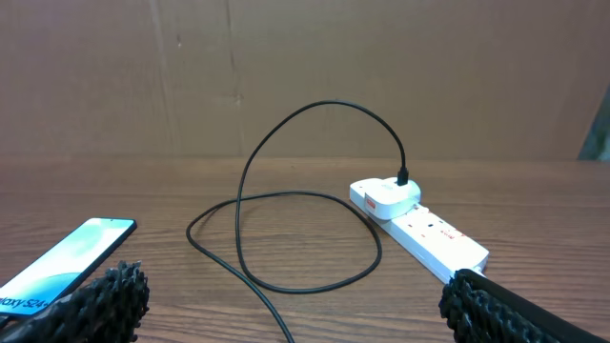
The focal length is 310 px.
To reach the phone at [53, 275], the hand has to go left.
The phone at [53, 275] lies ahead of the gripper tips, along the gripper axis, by 7.3 inches.
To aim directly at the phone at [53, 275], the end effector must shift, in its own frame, down.
